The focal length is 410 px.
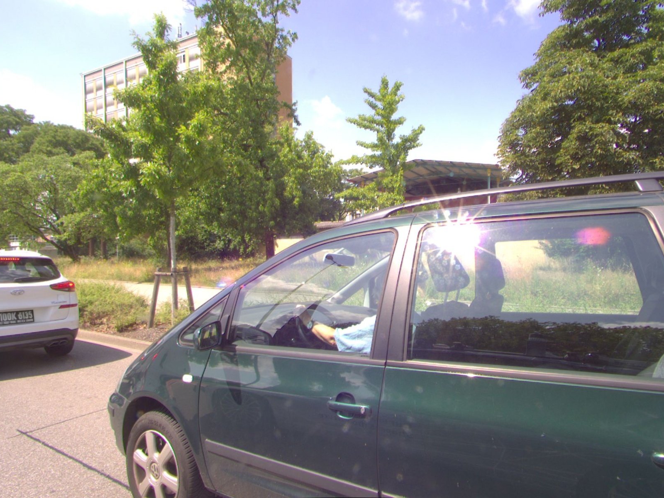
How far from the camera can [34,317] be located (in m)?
5.80

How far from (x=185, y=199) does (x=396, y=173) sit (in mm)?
9718

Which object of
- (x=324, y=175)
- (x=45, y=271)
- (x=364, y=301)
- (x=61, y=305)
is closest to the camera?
(x=364, y=301)

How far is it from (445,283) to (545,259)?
1.38ft

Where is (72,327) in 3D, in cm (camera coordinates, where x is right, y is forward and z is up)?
(-386, 622, -113)

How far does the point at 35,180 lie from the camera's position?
29714 mm

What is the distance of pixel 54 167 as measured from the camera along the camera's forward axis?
2784cm

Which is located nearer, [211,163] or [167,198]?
[167,198]

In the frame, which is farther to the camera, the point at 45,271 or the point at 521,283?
the point at 45,271

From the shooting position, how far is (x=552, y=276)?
1370 millimetres

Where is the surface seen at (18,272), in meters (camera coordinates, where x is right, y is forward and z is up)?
(-4.81, 6.46, -0.35)

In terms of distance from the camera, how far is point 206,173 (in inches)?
327

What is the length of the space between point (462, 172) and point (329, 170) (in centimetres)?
3124

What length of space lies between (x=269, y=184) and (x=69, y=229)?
15.7 meters

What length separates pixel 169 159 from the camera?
26.8 feet

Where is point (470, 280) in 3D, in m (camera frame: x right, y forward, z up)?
(0.52, 1.51, -0.12)

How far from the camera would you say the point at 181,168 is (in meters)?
7.58

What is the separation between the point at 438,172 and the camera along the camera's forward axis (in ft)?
160

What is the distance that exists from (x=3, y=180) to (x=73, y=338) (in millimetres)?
26060

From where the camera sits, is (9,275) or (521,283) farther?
(9,275)

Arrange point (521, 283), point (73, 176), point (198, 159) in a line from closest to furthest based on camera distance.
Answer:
point (521, 283), point (198, 159), point (73, 176)

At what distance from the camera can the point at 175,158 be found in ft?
27.9

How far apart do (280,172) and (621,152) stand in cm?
1553
